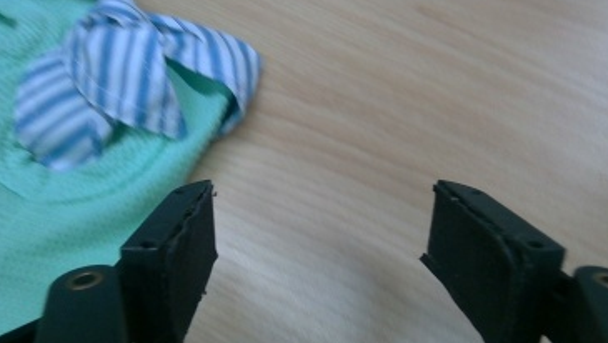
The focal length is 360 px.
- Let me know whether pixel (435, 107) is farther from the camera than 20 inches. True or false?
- False.
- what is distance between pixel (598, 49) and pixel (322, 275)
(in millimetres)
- 191 millimetres.
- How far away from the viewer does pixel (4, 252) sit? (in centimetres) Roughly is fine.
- 12 centimetres.
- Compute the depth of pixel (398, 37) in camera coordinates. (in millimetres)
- 191 millimetres.
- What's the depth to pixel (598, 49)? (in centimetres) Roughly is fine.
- 19 centimetres.
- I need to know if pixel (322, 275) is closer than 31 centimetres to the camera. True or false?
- True.
